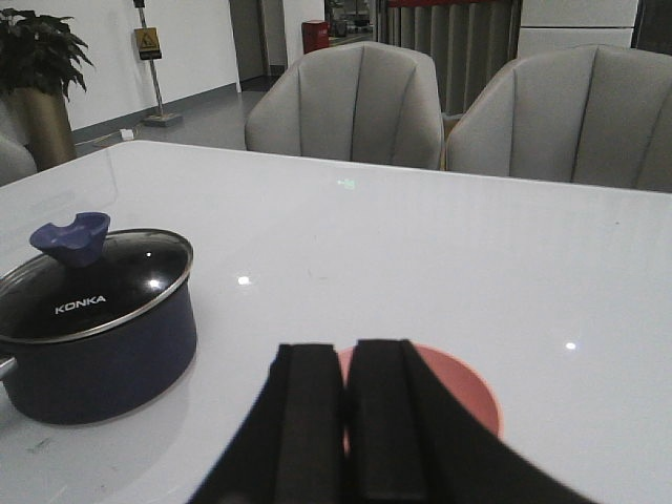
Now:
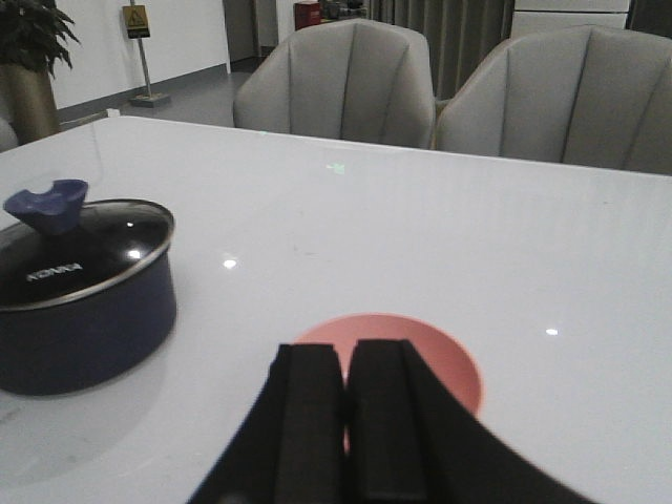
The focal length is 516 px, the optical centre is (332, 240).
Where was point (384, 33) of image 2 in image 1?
[392, 55]
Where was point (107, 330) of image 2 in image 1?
[131, 360]
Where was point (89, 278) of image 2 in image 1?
[114, 310]
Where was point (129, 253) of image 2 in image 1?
[151, 284]
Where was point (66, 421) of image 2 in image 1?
[92, 450]
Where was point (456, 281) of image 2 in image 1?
[469, 305]
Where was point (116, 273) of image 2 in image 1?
[139, 305]
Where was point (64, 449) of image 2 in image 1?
[91, 478]
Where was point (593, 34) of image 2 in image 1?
[599, 53]
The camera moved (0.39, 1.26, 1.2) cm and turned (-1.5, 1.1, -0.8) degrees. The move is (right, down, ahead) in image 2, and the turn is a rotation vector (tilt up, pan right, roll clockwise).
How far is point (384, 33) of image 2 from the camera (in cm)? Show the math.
Match in image 1: (392, 55)
Lens distortion: small
Corrected for the turn = (392, 55) rotated by (1.5, -1.1, 0.8) degrees = (385, 41)
Disparity in y = 41 − 33 = 8 px, too small to triangulate
Depth ≈ 118.1 cm
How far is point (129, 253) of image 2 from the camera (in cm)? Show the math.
Match in image 1: (151, 284)
Lens distortion: small
Corrected for the turn = (151, 284) rotated by (1.5, -1.1, 0.8) degrees = (140, 268)
Disparity in y = 268 − 253 = 15 px
Pixels from centre = 268 − 240 = 28 px
Depth = (focal length × move down − pixels from centre × move ahead) / disparity = (516 × 1.26 − 28 × 1.2) / 15 = (650.16 − 33.6) / 15 = 616.56 / 15 = 41.1 cm
